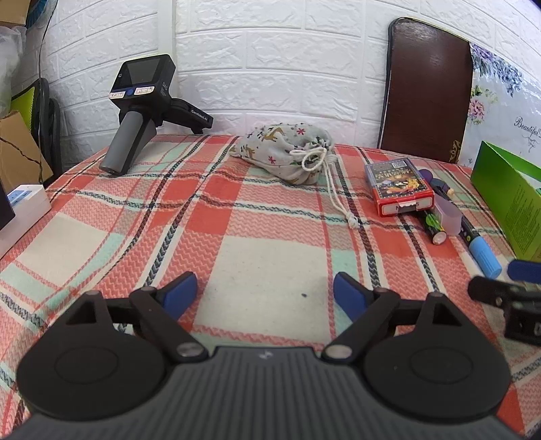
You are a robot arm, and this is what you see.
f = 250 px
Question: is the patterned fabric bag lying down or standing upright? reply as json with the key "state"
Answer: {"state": "lying down"}

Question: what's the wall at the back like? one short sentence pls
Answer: it's a white wall with a brick pattern.

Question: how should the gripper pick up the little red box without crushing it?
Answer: grip it gently by two opposite sides and lift it straight up.

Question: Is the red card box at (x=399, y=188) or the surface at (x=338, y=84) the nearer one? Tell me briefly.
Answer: Should be the red card box at (x=399, y=188).

